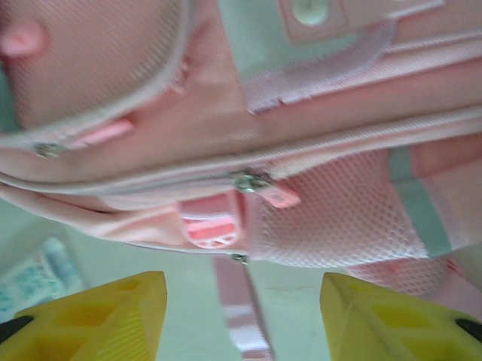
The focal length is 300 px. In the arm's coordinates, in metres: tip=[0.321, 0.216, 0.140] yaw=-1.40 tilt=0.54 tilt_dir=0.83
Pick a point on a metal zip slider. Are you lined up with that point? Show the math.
Metal zip slider: pixel (248, 183)
Going straight down, the gripper lands at: (284, 242)
Gap right in the picture ~ -0.011 m
Gap up in the picture ~ 0.030 m
Picture right, in the arm's axes = (cos(yaw), sin(yaw)) = (cos(-1.40), sin(-1.40)) = (0.170, -0.985)
Picture up, in the arm's axes = (-sin(yaw), cos(yaw)) = (0.985, 0.170)
Move = gap right * picture right + gap up * picture up = -0.011 * (0.170, -0.985) + 0.030 * (0.985, 0.170) = (0.028, 0.016) m
New position = tip + move = (0.321, 0.216) + (0.028, 0.016) = (0.349, 0.232) m
Distance to move = sqrt(0.028**2 + 0.016**2) = 0.032 m
Lined up (within 0.02 m)? 0.032 >= 0.02, so no
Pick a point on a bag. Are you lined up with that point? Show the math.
Bag: pixel (282, 131)
Going straight down, the gripper lands at: (284, 242)
Gap right in the picture ~ 0.005 m
Gap up in the picture ~ 0.053 m
Picture right, in the arm's axes = (cos(yaw), sin(yaw)) = (cos(-1.40), sin(-1.40)) = (0.170, -0.985)
Picture up, in the arm's axes = (-sin(yaw), cos(yaw)) = (0.985, 0.170)
Move = gap right * picture right + gap up * picture up = 0.005 * (0.170, -0.985) + 0.053 * (0.985, 0.170) = (0.053, 0.004) m
New position = tip + move = (0.321, 0.216) + (0.053, 0.004) = (0.374, 0.220) m
Distance to move = sqrt(0.053**2 + 0.004**2) = 0.053 m
Lined up (within 0.02 m)? 0.053 >= 0.02, so no
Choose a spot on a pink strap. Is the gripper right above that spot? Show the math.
Pink strap: pixel (238, 298)
Going straight down, the gripper lands at: (284, 242)
Gap right in the picture ~ -0.050 m
Gap up in the picture ~ -0.066 m
Picture right, in the arm's axes = (cos(yaw), sin(yaw)) = (cos(-1.40), sin(-1.40)) = (0.170, -0.985)
Picture up, in the arm's axes = (-sin(yaw), cos(yaw)) = (0.985, 0.170)
Move = gap right * picture right + gap up * picture up = -0.050 * (0.170, -0.985) + (-0.066) * (0.985, 0.170) = (-0.074, 0.038) m
New position = tip + move = (0.321, 0.216) + (-0.074, 0.038) = (0.247, 0.254) m
Distance to move = sqrt((-0.074)**2 + 0.038**2) = 0.083 m
Lined up (within 0.02 m)? 0.083 >= 0.02, so no
